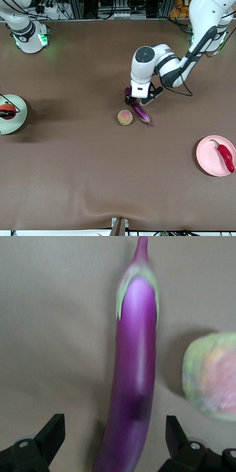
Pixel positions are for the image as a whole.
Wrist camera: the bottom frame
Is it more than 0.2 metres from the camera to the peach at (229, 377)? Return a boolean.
False

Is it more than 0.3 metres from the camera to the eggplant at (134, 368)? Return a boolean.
False

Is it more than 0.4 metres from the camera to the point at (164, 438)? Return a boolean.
False

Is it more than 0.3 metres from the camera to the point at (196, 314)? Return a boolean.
False

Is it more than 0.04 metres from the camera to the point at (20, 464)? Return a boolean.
True

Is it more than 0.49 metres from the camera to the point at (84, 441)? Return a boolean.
False

